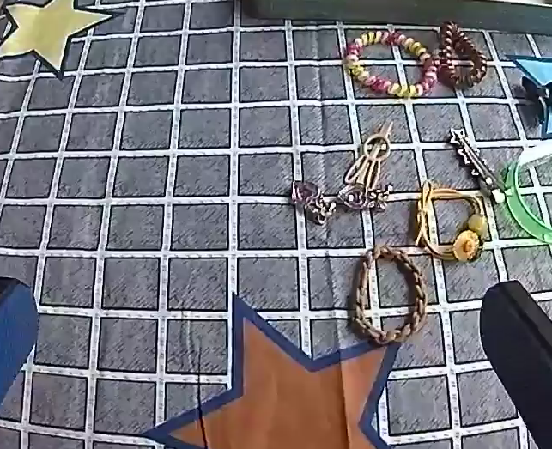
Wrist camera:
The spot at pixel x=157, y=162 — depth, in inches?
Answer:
14.2 in
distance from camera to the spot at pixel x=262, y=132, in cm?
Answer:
37.1 cm
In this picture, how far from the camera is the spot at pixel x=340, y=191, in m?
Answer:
0.346 m
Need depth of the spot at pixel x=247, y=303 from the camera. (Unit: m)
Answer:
0.319 m
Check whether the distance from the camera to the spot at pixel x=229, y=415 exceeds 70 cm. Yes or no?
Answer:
no
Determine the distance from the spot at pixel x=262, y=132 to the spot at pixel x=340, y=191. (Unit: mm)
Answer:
72 mm
